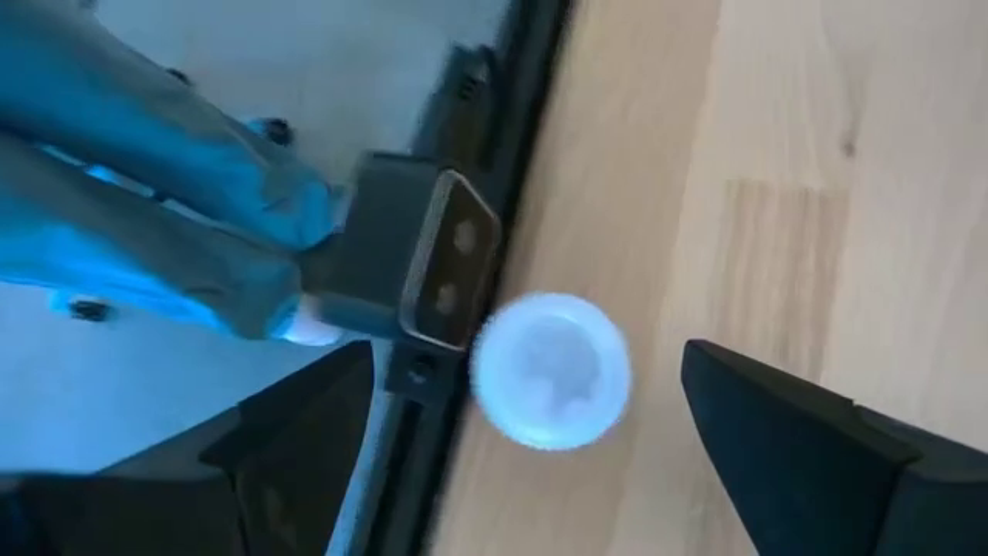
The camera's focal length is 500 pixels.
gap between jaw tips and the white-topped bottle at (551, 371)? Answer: It's 0.8 centimetres.
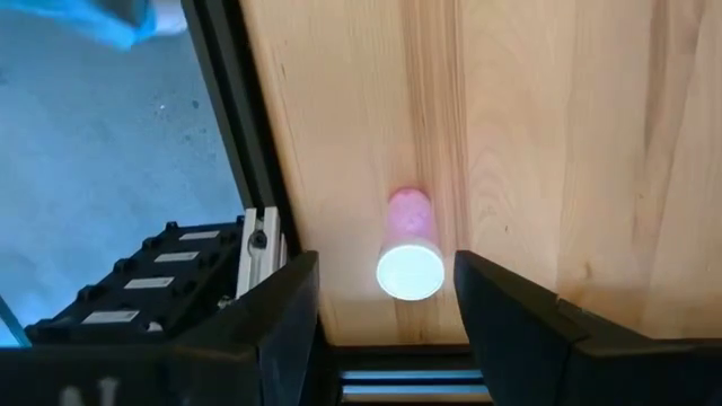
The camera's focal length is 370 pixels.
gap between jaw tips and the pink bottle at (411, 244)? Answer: It's 3.2 centimetres.
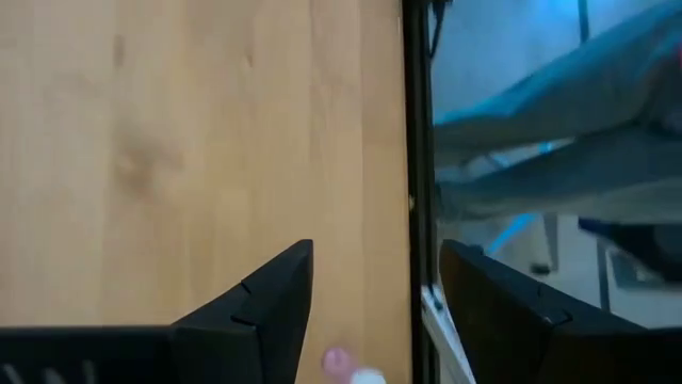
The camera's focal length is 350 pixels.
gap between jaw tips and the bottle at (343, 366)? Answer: It's 21.3 centimetres.
